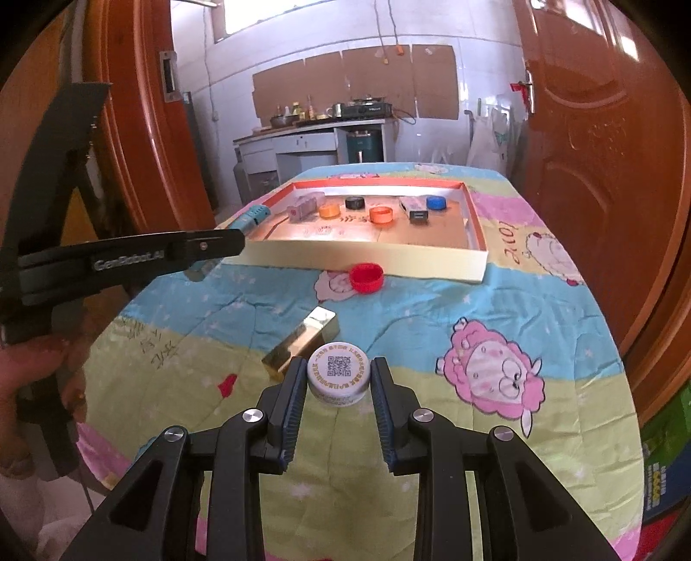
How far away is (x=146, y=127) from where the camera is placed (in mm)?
251

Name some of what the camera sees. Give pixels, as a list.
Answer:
- high window [276, 13]

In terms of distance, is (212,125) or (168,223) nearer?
(168,223)

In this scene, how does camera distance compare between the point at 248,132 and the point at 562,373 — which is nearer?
the point at 562,373

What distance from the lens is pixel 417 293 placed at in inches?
8.57

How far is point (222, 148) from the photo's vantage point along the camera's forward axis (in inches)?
92.70

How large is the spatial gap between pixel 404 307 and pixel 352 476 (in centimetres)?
13.3

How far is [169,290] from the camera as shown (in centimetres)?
27.8

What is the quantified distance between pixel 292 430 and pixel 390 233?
26.3 cm

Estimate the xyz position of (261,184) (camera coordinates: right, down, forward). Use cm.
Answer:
(-66.2, -92.5, 202.6)

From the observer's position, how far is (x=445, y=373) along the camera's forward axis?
0.512 feet

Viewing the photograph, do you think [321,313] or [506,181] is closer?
[321,313]

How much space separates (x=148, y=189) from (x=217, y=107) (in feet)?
8.961

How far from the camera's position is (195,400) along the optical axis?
0.528 ft

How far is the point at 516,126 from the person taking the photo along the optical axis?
1.104m

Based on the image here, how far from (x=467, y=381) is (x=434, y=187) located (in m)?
0.330

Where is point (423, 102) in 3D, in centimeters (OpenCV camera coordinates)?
(64.2, -149.6, 158.8)

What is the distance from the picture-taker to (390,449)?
67 mm
